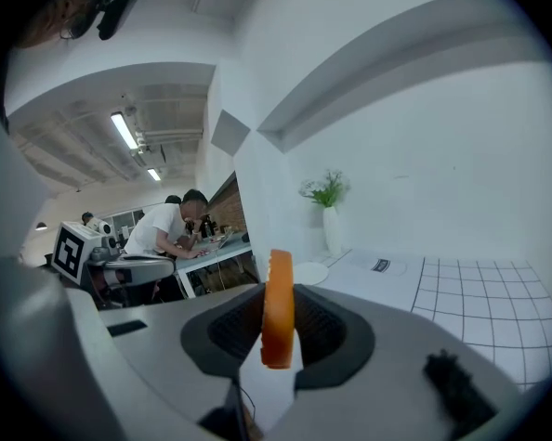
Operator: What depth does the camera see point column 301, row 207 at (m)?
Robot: Looks like 0.801 metres.
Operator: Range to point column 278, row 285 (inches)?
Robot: The camera is 4.3 inches from point column 278, row 285.
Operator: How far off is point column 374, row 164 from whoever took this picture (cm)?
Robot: Point column 374, row 164 sits about 42.0 centimetres away.
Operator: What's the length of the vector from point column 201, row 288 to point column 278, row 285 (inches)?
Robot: My estimate is 82.1 inches.
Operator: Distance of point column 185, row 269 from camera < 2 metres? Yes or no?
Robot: Yes.
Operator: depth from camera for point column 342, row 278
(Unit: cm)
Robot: It's roughly 39.8 centimetres from the lens.
